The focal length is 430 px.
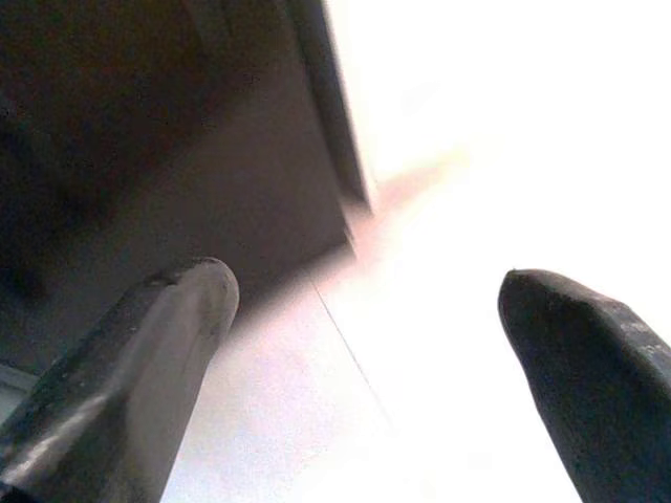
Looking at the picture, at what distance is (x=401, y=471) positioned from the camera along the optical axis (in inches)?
28.17

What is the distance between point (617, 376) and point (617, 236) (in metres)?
0.91

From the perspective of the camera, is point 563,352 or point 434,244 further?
point 434,244

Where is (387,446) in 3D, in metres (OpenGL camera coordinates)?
(0.089, -0.351, -0.742)

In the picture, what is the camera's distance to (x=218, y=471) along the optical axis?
2.620 ft

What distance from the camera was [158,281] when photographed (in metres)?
0.08

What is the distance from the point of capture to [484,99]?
0.90 metres

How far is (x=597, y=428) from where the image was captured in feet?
0.23

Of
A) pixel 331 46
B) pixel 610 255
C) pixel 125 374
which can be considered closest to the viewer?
pixel 125 374

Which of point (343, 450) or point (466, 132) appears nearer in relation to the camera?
point (343, 450)

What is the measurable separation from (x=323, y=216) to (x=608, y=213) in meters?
0.57

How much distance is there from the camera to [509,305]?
100 millimetres

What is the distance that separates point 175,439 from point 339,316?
0.83 metres

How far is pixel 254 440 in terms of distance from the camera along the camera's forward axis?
31.97 inches

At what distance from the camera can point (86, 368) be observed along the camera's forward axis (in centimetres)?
6.0

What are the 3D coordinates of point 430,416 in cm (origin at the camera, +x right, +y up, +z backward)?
(16.6, -30.0, -74.8)

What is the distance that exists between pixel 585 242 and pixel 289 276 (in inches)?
23.48

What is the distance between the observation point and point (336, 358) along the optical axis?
85.3 centimetres

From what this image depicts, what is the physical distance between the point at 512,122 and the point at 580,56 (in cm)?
18.7

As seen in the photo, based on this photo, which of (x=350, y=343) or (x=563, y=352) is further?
(x=350, y=343)

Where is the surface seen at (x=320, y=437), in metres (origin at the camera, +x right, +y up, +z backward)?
(-0.029, -0.352, -0.782)

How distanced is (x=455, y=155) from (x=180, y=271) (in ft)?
3.22

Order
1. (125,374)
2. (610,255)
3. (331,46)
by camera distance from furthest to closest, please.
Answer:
1. (610,255)
2. (331,46)
3. (125,374)
